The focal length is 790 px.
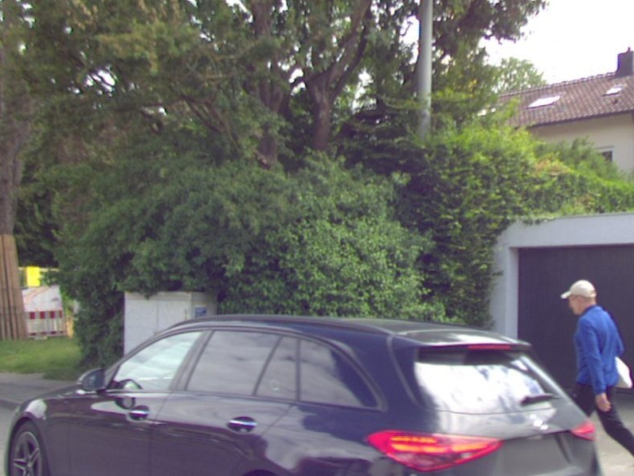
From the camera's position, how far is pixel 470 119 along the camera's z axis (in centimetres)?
1553

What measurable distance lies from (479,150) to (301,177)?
10.8 feet

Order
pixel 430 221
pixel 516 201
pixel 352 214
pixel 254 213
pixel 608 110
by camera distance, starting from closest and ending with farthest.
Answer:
pixel 254 213 → pixel 352 214 → pixel 430 221 → pixel 516 201 → pixel 608 110

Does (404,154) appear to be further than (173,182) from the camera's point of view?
Yes

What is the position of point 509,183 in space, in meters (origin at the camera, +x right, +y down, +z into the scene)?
(3.49, -0.95, 14.23)

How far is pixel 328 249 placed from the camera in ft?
38.3

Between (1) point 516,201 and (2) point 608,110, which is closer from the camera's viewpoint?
(1) point 516,201

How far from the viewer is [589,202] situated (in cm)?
1387

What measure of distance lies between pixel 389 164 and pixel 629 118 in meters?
14.5

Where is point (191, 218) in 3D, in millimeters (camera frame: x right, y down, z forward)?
(-1821, -271, 11788)

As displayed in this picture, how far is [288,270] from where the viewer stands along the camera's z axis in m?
12.0

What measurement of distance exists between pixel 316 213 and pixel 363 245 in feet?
2.82

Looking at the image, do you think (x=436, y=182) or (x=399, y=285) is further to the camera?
(x=436, y=182)

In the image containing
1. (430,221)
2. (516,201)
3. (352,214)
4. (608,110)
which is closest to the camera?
(352,214)

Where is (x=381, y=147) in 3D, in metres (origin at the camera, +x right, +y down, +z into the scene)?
(1.15, -1.54, 14.05)

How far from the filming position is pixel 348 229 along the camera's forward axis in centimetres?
1199

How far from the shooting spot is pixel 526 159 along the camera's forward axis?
577 inches

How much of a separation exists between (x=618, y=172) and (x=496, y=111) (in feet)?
12.8

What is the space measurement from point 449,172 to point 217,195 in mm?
4177

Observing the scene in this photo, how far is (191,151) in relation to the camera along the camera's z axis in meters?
13.2

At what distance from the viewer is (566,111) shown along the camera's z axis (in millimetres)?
27126

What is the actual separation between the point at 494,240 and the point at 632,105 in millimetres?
13825

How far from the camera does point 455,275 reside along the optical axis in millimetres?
13412
